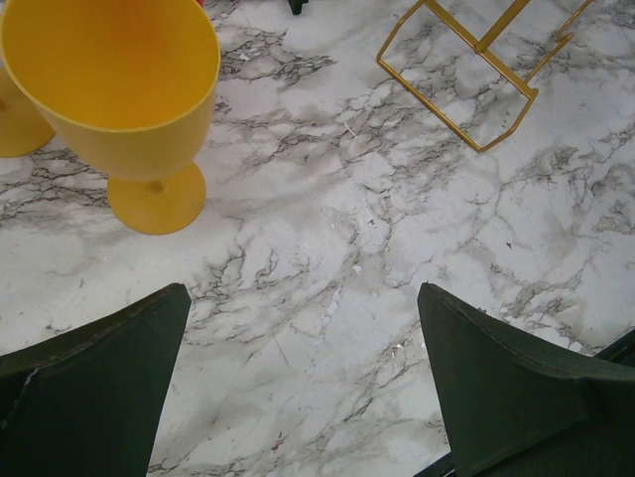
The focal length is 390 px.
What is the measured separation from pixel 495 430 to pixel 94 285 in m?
0.287

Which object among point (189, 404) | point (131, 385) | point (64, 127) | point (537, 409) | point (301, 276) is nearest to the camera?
point (537, 409)

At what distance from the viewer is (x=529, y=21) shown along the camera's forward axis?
49.0 cm

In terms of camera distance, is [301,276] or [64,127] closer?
[64,127]

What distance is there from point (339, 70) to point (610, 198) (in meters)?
0.354

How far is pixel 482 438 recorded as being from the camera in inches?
3.66

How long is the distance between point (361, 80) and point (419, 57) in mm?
82

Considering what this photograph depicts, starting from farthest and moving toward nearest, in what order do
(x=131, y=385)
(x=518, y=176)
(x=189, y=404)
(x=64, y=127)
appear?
(x=518, y=176)
(x=189, y=404)
(x=64, y=127)
(x=131, y=385)

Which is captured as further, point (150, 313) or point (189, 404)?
point (189, 404)

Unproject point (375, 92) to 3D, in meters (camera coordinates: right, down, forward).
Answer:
(0.056, -0.154, 0.397)

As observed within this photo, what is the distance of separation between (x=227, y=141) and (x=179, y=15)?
0.520 feet

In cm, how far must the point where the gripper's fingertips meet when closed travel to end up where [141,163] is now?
10.1

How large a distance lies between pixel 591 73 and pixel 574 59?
29 millimetres

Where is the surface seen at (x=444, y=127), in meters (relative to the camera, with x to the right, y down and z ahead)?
(0.132, -0.123, 0.412)

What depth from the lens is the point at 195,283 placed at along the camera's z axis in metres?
0.306

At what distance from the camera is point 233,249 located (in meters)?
0.320

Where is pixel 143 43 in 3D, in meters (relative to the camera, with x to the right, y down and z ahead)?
(-0.093, -0.104, 0.201)

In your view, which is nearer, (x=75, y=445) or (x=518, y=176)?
(x=75, y=445)

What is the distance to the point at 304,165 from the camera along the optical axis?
0.355 m

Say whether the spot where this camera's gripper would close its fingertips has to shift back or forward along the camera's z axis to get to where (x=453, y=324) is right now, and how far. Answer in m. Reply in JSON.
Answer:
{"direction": "back", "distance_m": 0.037}

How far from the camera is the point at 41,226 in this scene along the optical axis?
28.4 cm

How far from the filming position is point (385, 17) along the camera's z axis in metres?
0.424

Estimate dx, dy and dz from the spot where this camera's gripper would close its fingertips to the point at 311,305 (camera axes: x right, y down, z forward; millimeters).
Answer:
(-1, 33, 178)

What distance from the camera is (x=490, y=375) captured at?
89 millimetres

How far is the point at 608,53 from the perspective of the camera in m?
0.521

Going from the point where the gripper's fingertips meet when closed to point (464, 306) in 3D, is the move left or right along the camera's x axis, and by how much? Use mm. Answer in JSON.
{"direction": "right", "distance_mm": 50}

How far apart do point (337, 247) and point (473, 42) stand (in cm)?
25.1
